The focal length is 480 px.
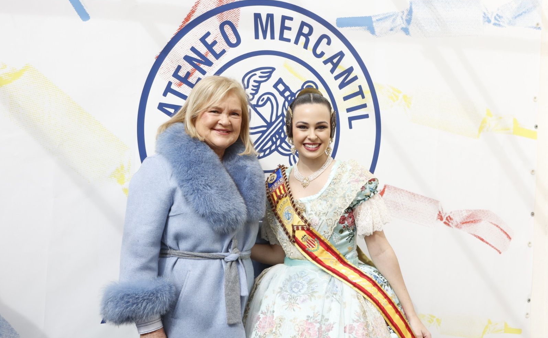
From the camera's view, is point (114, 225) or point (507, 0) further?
point (507, 0)

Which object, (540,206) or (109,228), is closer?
(109,228)

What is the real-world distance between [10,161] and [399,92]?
64.2 inches

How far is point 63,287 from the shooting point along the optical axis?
1.77 m

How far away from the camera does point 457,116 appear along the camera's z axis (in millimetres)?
2313

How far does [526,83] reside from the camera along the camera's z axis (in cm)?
238

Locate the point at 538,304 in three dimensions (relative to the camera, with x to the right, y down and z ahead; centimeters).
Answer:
(132, 68, 242)

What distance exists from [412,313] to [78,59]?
1.47 meters

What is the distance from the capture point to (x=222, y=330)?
4.55ft

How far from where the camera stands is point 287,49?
205 centimetres

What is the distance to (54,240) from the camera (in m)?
1.76

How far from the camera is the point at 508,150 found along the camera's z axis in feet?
7.82

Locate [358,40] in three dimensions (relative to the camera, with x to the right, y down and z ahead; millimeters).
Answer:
(377, -573, 2164)

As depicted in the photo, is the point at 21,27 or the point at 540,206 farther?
the point at 540,206

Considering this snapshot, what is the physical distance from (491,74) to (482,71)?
0.17ft

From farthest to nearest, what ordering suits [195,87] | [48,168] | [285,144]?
1. [285,144]
2. [48,168]
3. [195,87]

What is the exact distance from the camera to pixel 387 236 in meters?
2.25

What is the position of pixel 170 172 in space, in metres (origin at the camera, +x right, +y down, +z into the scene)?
(-0.29, 0.01, 1.37)

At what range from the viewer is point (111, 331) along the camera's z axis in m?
1.85

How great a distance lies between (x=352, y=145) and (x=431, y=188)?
459 mm

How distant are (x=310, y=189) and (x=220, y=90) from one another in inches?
18.4

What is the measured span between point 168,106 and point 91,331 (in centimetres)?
90

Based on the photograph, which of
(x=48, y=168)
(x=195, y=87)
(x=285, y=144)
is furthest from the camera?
(x=285, y=144)
